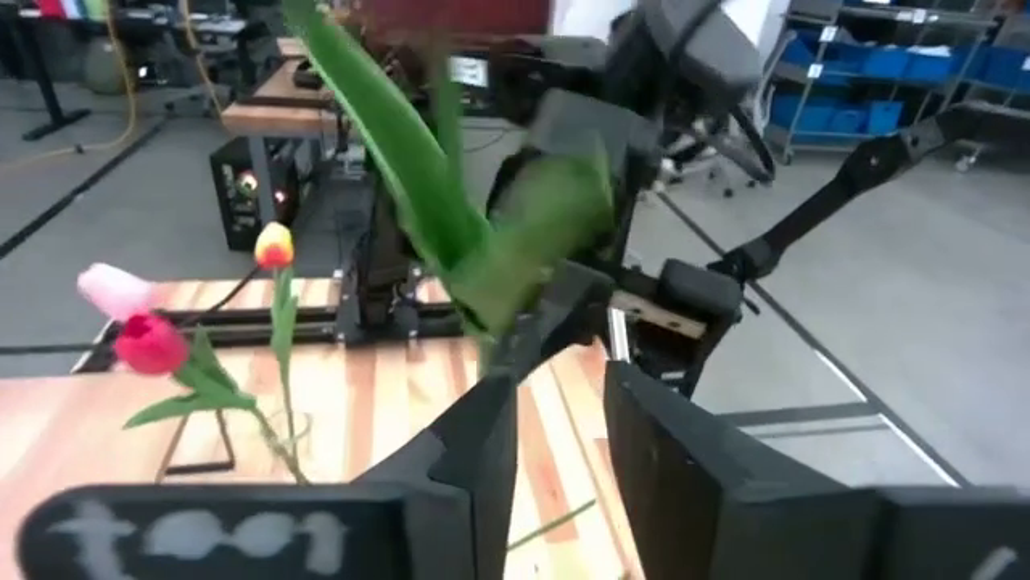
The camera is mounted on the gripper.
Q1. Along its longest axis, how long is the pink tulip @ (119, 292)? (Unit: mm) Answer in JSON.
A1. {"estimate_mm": 50}

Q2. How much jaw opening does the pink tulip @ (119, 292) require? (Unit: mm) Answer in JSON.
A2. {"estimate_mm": 32}

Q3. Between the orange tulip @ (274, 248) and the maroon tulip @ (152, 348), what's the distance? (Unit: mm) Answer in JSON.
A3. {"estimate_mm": 162}

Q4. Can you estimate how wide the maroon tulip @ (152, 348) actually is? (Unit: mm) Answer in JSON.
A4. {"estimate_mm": 43}

